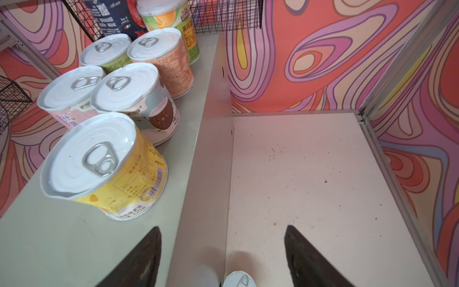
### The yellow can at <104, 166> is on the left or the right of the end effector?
left

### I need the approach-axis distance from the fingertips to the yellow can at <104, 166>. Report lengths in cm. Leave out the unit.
3.8

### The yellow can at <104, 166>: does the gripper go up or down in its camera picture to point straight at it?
up

